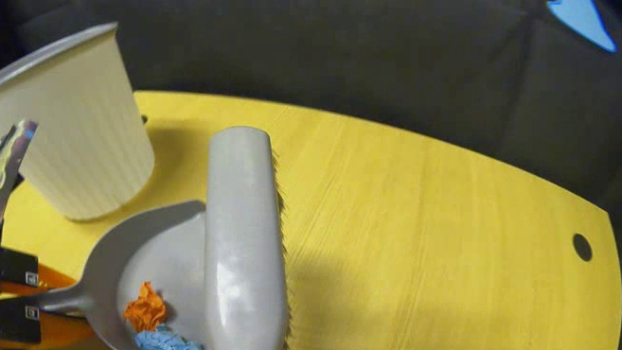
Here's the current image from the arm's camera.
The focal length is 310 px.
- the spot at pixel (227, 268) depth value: 11 cm
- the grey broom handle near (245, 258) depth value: 11 cm
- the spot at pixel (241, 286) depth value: 11 cm
